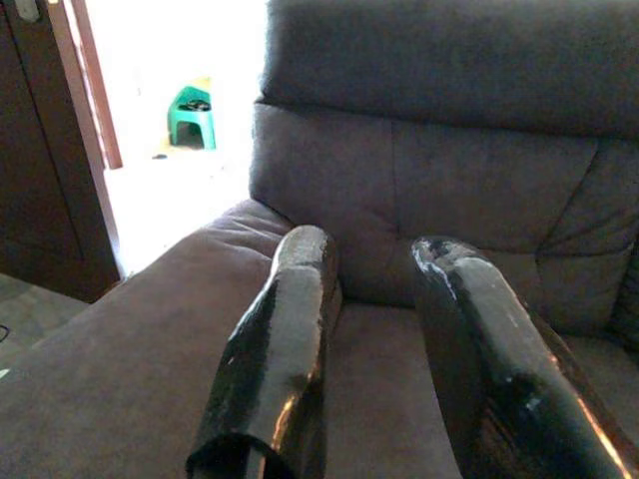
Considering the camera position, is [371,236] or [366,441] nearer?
[366,441]

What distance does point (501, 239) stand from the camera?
2.035ft

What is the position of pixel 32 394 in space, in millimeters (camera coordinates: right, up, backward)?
(-260, -145, -360)

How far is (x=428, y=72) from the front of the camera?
59.2 centimetres

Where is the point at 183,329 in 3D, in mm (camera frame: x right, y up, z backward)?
(-150, -105, -438)

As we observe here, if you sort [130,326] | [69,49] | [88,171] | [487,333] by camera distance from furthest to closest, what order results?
[88,171]
[69,49]
[130,326]
[487,333]

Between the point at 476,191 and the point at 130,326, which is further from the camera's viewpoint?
the point at 476,191

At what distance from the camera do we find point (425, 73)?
593 millimetres

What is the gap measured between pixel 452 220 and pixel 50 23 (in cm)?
90.6

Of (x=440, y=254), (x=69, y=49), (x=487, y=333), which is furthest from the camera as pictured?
(x=69, y=49)

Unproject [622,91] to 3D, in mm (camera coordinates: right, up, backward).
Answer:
(418, 197, -551)

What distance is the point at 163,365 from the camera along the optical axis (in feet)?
1.304

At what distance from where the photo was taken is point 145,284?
50.0 centimetres

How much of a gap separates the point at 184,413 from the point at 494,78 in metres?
0.582

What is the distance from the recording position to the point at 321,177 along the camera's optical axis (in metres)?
0.649

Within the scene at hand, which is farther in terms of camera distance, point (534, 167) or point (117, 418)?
point (534, 167)

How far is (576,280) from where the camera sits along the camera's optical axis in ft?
2.034

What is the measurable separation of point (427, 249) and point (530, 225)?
1.983 feet

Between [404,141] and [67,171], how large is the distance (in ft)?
2.835

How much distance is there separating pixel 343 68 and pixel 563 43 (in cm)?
30.6

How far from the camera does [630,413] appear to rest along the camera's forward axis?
19.73 inches

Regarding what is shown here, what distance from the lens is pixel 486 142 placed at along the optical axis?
2.001 ft

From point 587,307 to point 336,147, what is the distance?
46.8 cm
